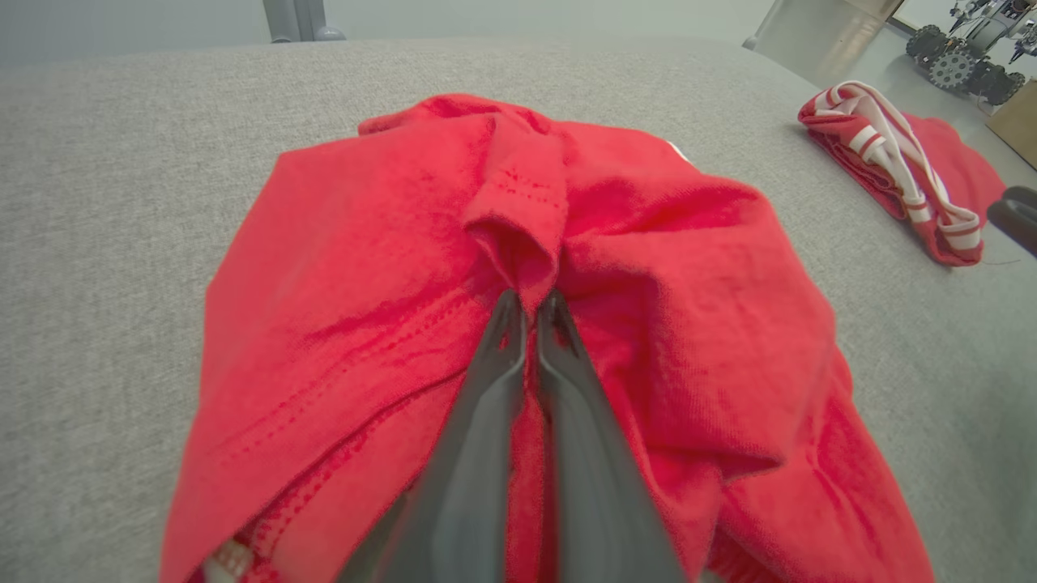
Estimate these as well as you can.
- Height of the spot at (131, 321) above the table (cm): 0.0
